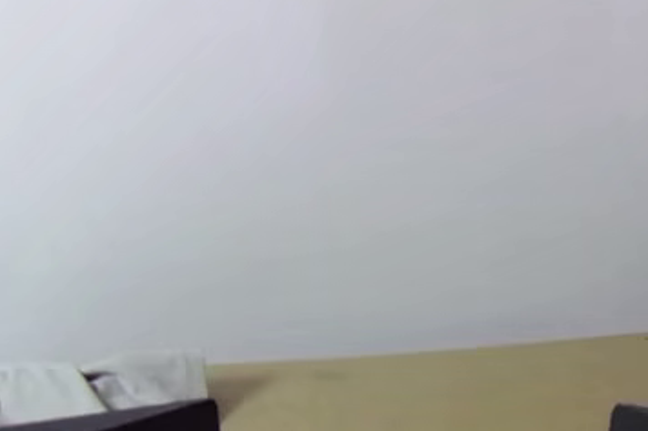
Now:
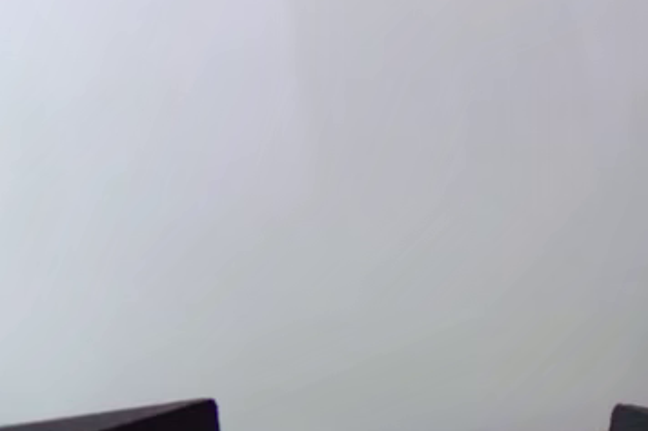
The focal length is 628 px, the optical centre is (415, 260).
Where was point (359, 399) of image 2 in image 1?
[354, 271]
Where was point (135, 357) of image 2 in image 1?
[127, 212]
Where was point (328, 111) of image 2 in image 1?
out of view
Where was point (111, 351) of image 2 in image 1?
[104, 205]
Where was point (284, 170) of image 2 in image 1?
[301, 28]
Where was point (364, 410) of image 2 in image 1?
[359, 283]
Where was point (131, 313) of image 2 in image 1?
[128, 166]
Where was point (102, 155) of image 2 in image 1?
[115, 4]
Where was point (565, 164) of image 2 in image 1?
[589, 54]
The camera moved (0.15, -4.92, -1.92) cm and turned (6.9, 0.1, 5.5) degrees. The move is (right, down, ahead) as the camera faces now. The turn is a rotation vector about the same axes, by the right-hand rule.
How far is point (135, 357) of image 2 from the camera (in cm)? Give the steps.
Match in image 1: (127, 212)
Lens distortion: too large to triangulate
Depth by eye ≈ 57.6 cm
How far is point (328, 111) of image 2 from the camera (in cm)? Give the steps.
Match in image 1: out of view, so can't triangulate
Depth by eye ≈ 57.7 cm
